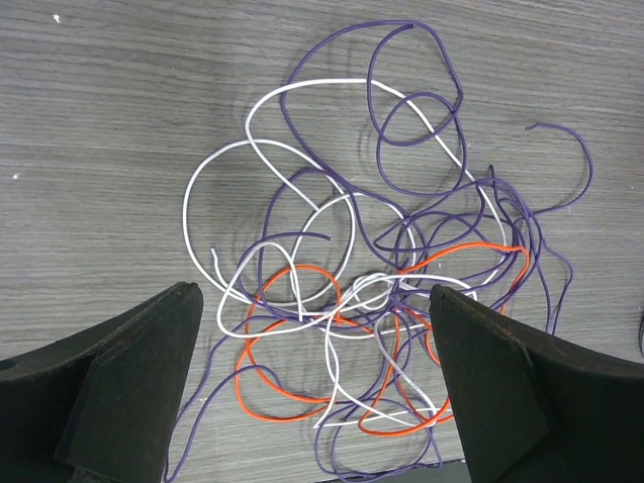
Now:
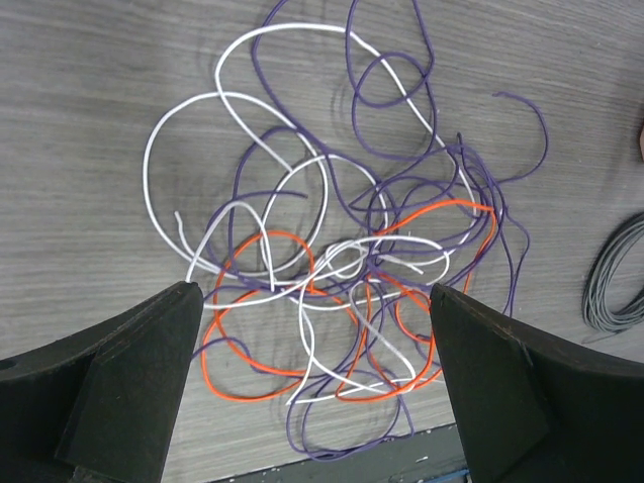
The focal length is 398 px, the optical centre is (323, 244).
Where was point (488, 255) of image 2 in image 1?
[525, 286]
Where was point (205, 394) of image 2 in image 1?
[239, 413]
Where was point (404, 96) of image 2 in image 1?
[432, 133]
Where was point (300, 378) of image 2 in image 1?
[327, 403]
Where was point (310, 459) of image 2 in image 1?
[339, 479]
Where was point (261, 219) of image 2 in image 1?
[290, 255]
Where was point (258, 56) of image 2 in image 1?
[286, 105]
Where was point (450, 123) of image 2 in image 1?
[481, 156]
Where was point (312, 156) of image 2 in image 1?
[339, 194]
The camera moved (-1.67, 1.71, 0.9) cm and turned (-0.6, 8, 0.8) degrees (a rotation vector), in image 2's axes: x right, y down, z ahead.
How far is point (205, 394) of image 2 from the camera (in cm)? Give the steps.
In image 1: (239, 413)
Lens distortion: small
Without the rotation = (239, 413) rotated by (0.6, -8, -0.8) degrees = (182, 416)
Parallax in x = 182 - 205 = -23 px
Pixels from centre = 182 - 323 = -141 px
Depth = (focal length * move right - pixels from centre * move ahead) / parallax = (398 * (-1.67) - (-141) * 0.9) / (-23) = (-664.66 - (-126.9)) / (-23) = -537.76 / (-23) = 23.4 cm
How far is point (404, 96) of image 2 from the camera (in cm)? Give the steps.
In image 1: (432, 133)
Lens distortion: small
Without the rotation = (432, 133) rotated by (0.6, -8, -0.8) degrees = (373, 131)
Parallax in y = 131 - 96 = 35 px
Pixels from centre = 131 - 244 = -113 px
Depth = (focal length * move down - pixels from centre * move ahead) / parallax = (398 * 1.71 - (-113) * 0.9) / 35 = (680.58 - (-101.7)) / 35 = 782.28 / 35 = 22.4 cm
